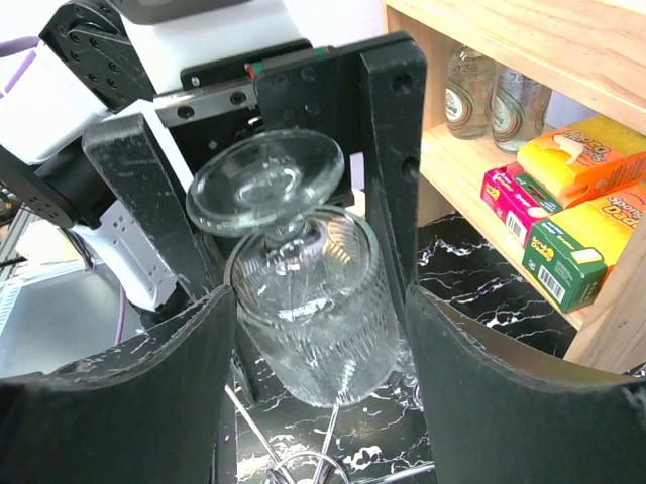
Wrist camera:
The depth of pixel 415,103 is 14.5cm.
The estimated depth of pixel 499,46 from the camera is 33.0cm.
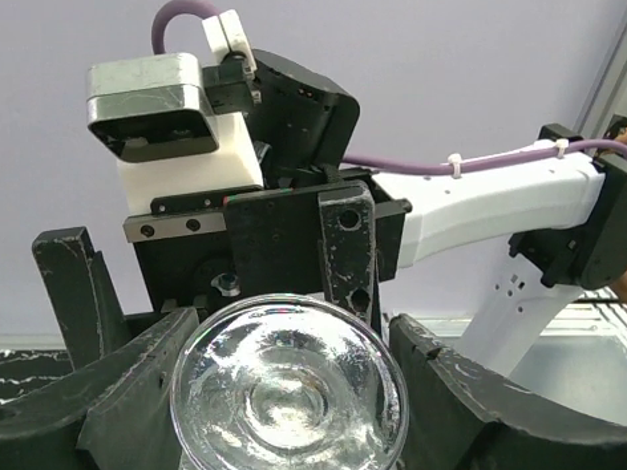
The depth of pixel 380,221 is 31.9cm.
The estimated depth of pixel 579,129 from the camera is 76.6cm.
